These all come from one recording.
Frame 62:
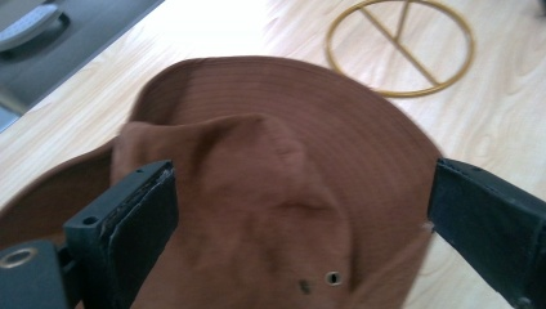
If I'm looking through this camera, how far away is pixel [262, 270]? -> 7.9 in.
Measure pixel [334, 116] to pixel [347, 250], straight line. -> 4.7 in.
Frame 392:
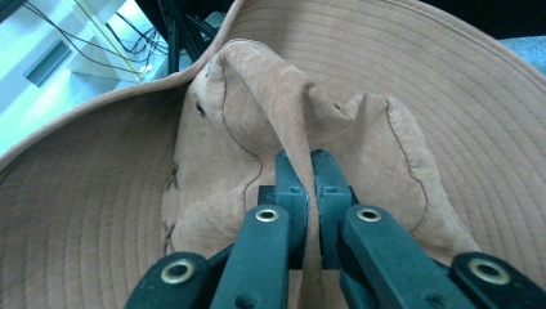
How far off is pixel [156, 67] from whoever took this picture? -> 59.3 in.
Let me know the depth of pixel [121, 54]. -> 54.3 in.
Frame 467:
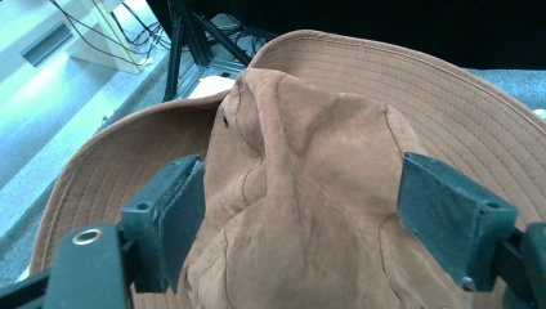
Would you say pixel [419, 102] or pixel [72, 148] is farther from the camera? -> Pixel [72, 148].
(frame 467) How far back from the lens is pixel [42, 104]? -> 58.7 in.
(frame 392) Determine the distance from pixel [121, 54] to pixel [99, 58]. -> 4.9 in.
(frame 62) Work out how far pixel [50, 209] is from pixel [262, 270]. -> 6.9 in.
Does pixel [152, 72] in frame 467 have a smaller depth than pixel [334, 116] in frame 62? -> No.
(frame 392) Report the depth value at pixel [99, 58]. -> 55.0 in.
